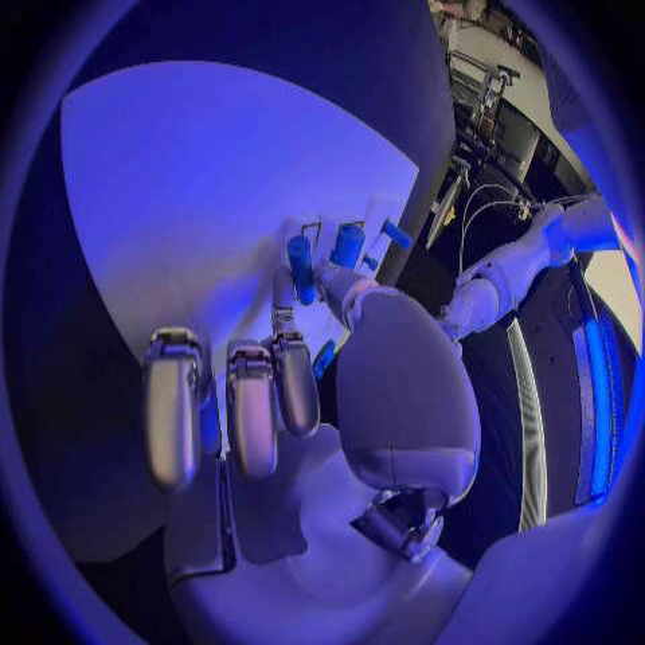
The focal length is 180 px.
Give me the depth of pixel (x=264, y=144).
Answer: 7.4 cm
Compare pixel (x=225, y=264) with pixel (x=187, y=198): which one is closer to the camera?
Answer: pixel (x=187, y=198)
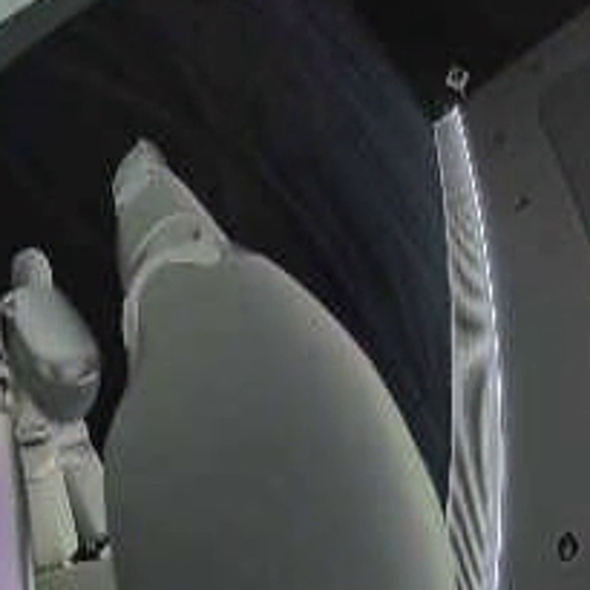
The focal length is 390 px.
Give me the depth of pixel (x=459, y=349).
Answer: 220.1 cm
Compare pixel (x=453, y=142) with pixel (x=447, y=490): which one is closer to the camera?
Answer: pixel (x=447, y=490)
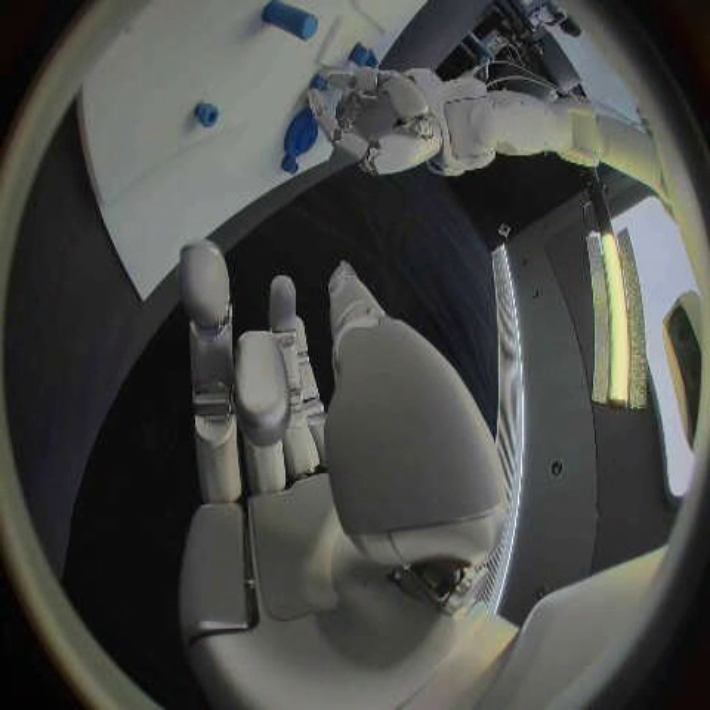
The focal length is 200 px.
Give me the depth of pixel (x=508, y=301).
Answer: 196.4 cm
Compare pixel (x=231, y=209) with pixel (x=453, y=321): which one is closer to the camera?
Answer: pixel (x=231, y=209)
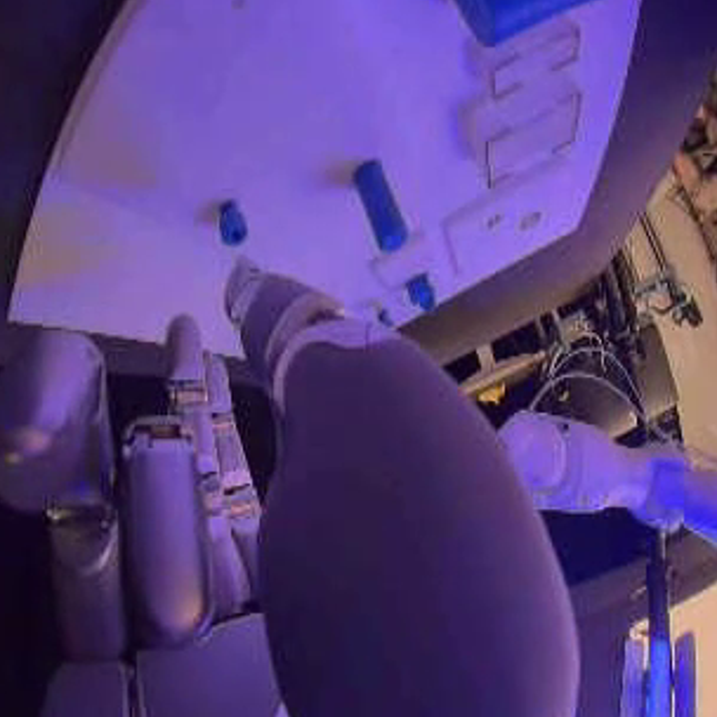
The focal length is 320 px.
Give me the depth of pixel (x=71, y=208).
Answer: 10.4 cm
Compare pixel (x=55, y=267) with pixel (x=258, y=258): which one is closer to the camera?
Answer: pixel (x=55, y=267)
